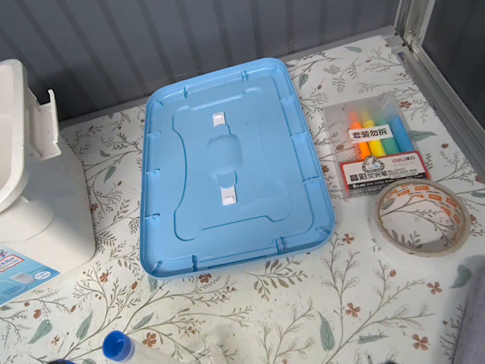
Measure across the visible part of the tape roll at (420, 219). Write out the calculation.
Physical size ≈ 7.8 cm
Opposite edges: (414, 254), (429, 181)
Apparent size = √((429 − 414)² + (254 − 181)²) = 75 px
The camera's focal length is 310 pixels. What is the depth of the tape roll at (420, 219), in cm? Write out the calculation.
Depth = focal length × physical size / apparent size = 310 × 7.8 / 75 = 32.2 cm
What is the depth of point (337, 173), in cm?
40.5
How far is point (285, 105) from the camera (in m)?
0.48
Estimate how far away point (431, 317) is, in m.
0.30
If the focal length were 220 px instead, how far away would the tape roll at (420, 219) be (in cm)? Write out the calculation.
Depth = focal length × physical size / apparent size = 220 × 7.8 / 75 = 22.9 cm
